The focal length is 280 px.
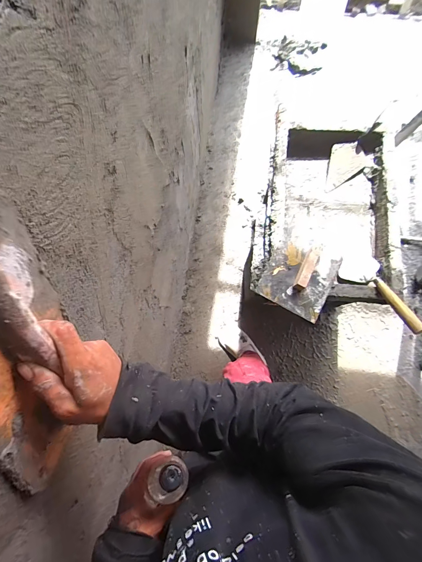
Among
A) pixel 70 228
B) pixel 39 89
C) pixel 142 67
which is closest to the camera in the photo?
pixel 39 89

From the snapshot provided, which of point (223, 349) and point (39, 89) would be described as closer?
point (39, 89)

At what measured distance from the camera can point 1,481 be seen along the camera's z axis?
29.9 centimetres

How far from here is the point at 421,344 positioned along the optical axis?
146.6 centimetres

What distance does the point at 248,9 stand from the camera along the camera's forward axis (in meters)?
1.661

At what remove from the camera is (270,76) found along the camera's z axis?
1829mm

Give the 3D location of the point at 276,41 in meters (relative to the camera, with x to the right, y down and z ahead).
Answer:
(0.419, -1.545, 1.829)

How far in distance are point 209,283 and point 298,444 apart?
1.253 metres

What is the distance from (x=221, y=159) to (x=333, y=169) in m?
0.741

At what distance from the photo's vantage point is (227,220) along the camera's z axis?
1.634 metres

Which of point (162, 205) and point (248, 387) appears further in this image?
point (162, 205)

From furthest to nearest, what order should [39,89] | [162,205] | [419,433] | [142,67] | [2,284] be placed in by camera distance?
[419,433], [162,205], [142,67], [39,89], [2,284]

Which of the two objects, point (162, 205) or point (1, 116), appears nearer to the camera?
point (1, 116)

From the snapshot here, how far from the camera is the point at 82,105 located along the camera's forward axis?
359 mm

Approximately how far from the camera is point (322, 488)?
279mm

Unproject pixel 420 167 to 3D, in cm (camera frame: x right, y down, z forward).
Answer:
(118.8, -64.6, 161.5)

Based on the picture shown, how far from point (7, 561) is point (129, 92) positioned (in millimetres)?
689

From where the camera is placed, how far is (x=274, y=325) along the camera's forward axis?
1496mm

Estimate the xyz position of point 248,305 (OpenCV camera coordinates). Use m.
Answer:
(0.200, 0.128, 1.517)

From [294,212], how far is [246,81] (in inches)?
48.24

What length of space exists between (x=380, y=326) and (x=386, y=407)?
39.6cm

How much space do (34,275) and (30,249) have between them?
0.029 meters

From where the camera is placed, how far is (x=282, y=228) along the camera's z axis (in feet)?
3.375
